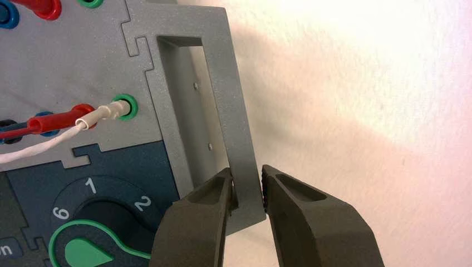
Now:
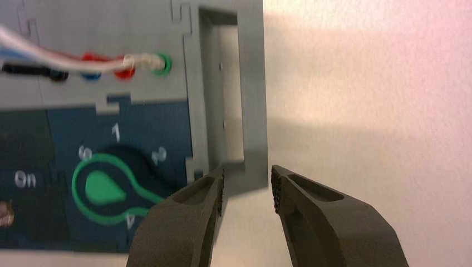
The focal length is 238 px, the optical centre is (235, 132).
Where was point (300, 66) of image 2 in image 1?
hidden
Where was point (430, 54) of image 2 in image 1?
[403, 234]
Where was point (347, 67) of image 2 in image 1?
hidden
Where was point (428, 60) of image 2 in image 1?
[399, 238]
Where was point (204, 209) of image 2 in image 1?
on the gripper
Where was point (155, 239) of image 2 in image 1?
on the gripper
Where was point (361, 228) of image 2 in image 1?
on the gripper
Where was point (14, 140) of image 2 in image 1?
out of view
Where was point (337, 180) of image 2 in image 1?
out of view
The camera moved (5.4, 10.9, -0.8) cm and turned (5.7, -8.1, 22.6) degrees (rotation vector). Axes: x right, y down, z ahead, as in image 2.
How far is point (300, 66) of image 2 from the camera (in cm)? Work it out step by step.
Same point in image 1: hidden, so can't triangulate
Depth by eye ~ 21.3 cm
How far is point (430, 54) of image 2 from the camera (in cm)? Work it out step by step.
Same point in image 1: (403, 234)
Lens distortion: small
Corrected for the turn = (403, 234) rotated by (-5.7, 8.1, -22.6) degrees = (505, 185)
Shift in y = 185 - 54 = 131 px
Pixels from centre = 185 - 132 = 53 px
Depth = (focal length * move down - pixels from centre * move ahead) / shift = (238 * 10.9 - 53 * (-0.8)) / 131 = (2594.2 - (-42.4)) / 131 = 2636.6 / 131 = 20.1 cm
